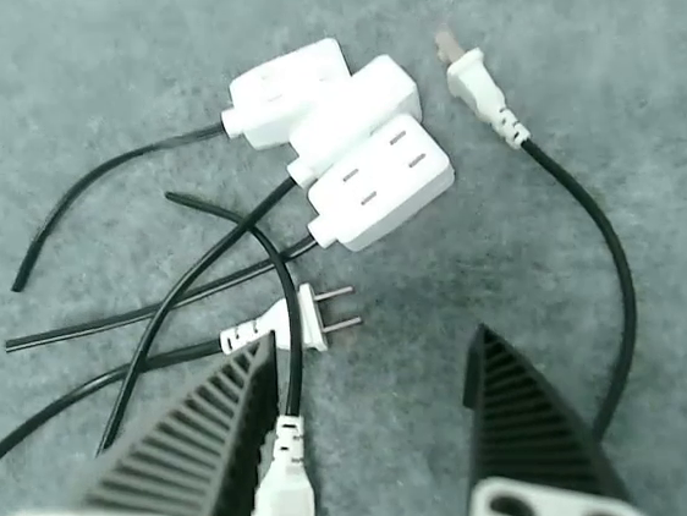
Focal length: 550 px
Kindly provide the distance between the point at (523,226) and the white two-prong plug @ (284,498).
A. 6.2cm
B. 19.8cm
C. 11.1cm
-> C
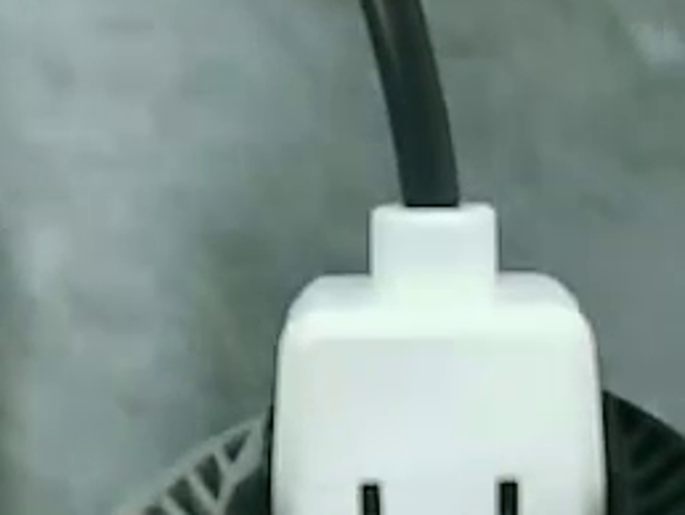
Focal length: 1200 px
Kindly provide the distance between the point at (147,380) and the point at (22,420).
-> 1.1cm
